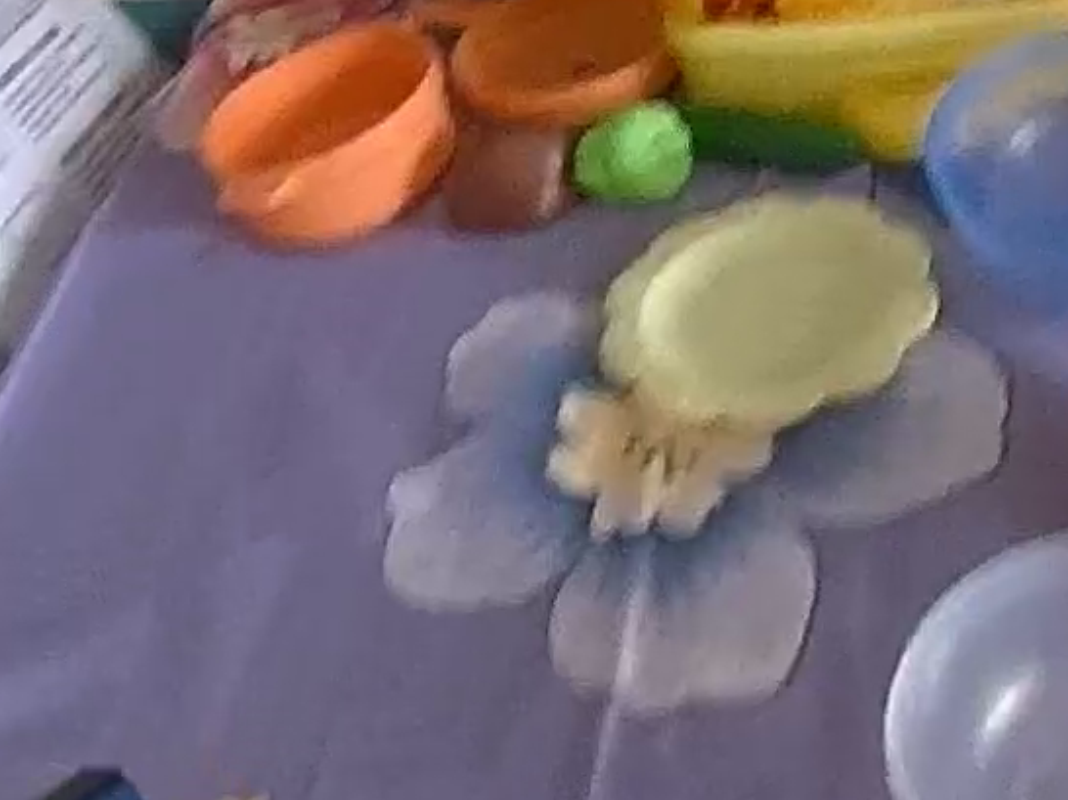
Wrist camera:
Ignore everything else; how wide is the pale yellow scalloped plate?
10.2 cm
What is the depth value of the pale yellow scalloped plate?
42.6 cm
